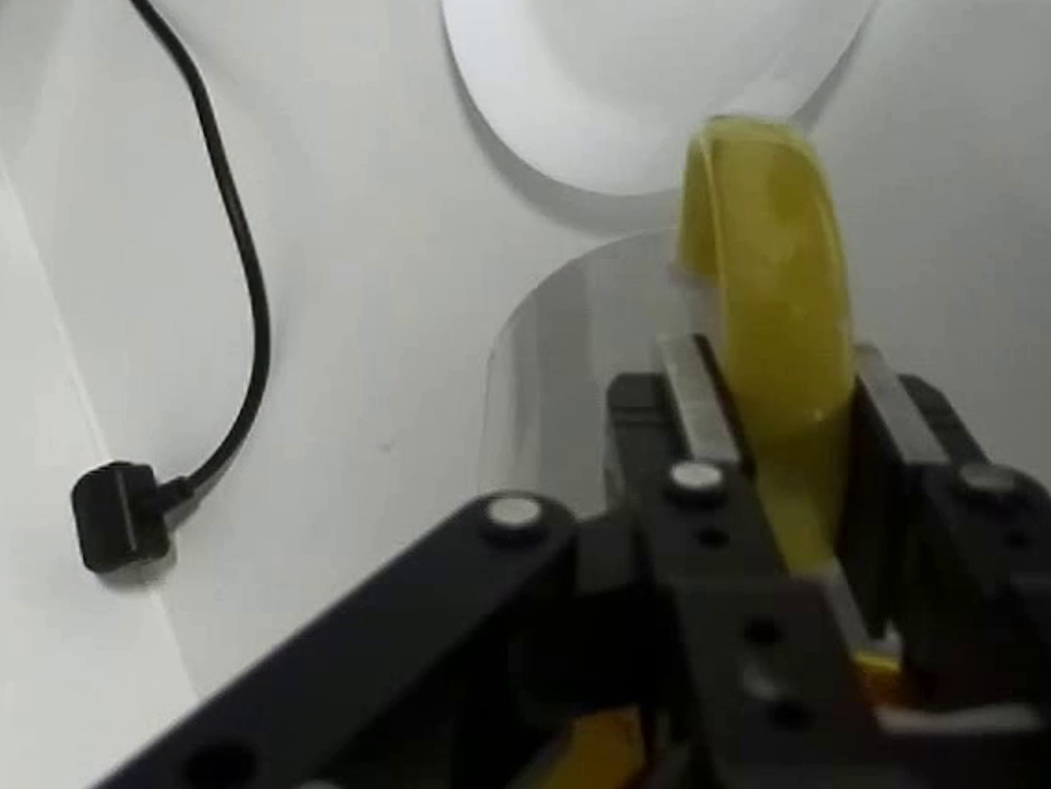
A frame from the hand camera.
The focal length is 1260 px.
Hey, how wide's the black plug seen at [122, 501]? 51 millimeters
